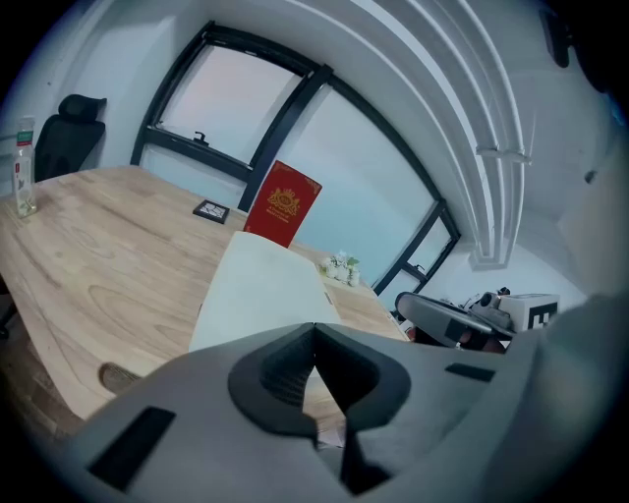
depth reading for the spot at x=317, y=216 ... 115.3 cm.
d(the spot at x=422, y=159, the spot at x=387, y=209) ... 57.1 cm.
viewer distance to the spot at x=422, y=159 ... 102.7 cm.
